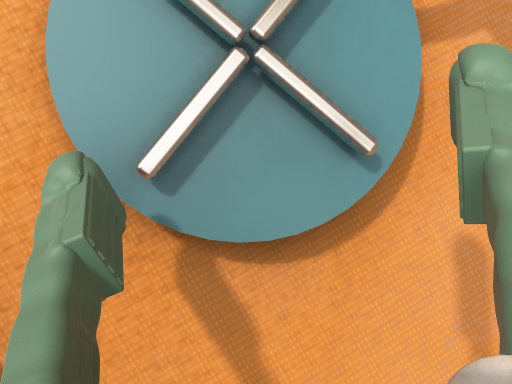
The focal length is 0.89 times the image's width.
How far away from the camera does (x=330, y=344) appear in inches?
8.20

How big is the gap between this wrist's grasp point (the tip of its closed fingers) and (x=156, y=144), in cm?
4.8

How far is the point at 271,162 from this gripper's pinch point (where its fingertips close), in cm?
4.7

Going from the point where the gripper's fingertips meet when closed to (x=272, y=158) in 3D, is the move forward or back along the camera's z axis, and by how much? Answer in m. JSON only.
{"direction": "forward", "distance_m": 0.047}

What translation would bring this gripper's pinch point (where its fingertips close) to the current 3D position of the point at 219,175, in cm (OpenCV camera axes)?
(-1.8, 0.8, 4.4)

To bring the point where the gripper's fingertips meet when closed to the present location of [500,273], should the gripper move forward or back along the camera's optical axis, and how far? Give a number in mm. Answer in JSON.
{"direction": "back", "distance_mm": 63}

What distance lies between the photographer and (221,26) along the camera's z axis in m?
0.166

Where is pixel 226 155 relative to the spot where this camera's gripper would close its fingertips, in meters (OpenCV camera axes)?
(-0.015, 0.000, 0.044)

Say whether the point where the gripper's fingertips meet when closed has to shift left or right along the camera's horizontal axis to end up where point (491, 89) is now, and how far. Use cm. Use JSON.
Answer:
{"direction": "right", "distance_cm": 5.0}

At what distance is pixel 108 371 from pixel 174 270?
0.050 meters

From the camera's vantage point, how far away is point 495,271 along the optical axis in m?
0.076

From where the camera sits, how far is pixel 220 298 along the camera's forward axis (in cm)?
20.1

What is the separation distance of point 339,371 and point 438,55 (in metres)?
0.155

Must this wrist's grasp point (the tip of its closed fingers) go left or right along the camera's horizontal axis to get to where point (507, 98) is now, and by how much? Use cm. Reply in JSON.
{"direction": "right", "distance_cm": 5.2}

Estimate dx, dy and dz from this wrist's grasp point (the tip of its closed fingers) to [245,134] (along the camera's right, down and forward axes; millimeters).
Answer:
(-8, -8, 46)

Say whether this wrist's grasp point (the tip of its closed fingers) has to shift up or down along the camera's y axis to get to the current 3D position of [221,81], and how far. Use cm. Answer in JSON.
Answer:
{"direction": "up", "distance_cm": 2.6}

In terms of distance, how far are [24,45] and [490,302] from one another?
0.789 ft

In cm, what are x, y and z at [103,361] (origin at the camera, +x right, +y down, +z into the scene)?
(-6.5, 7.2, 19.3)

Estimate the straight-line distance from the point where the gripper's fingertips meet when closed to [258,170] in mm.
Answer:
47

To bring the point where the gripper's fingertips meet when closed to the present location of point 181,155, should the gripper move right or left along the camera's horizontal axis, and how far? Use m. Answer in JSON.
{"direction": "left", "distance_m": 0.033}
